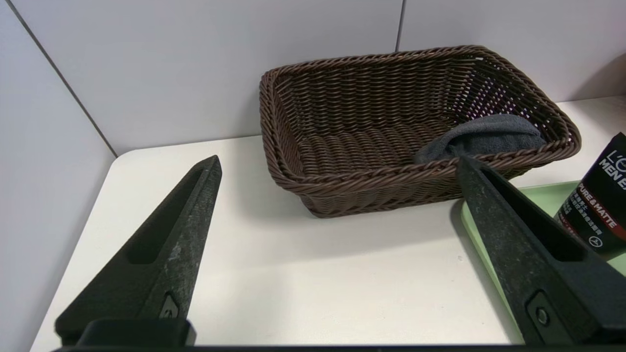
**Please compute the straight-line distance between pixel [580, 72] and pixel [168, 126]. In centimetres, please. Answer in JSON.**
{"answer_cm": 59.7}

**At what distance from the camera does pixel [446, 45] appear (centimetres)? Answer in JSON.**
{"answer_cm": 40.1}

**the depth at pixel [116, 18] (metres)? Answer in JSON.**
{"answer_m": 0.333}

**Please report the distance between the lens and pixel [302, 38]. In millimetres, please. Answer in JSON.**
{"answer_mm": 371}

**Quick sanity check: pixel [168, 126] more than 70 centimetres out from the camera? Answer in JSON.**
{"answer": false}

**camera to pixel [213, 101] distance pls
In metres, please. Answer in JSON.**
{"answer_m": 0.417}

